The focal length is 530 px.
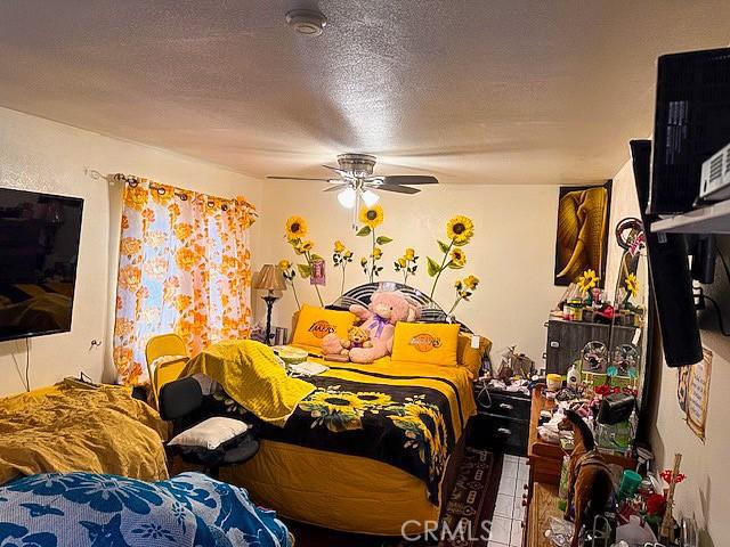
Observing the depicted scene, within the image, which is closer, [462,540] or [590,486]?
[590,486]

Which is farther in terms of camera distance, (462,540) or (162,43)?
(462,540)

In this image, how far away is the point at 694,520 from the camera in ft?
4.77

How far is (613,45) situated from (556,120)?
873mm

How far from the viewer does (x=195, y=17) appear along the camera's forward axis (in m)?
1.53

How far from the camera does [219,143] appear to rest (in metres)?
3.47

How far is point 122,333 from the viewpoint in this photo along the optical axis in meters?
3.68

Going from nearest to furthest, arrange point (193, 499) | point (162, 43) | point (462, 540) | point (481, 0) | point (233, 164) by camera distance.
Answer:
point (193, 499), point (481, 0), point (162, 43), point (462, 540), point (233, 164)

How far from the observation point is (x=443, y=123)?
2.59 m

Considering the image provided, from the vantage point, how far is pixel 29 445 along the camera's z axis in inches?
83.0

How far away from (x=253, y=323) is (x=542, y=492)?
3.95 m

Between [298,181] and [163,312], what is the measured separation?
6.53 ft

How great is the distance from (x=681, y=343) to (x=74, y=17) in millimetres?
1912

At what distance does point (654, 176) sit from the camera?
1.00 meters

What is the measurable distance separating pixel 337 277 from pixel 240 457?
2650mm

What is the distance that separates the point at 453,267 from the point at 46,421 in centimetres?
343

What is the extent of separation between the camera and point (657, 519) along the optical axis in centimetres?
153

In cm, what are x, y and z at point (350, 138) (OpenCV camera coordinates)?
(-8, -77, 302)

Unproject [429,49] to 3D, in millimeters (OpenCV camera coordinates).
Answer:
(203, -705, 1665)

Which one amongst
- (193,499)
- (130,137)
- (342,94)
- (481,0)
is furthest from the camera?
(130,137)

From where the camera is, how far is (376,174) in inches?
173

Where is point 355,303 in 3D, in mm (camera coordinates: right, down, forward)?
(-95, 296, 5188)

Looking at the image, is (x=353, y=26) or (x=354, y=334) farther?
(x=354, y=334)
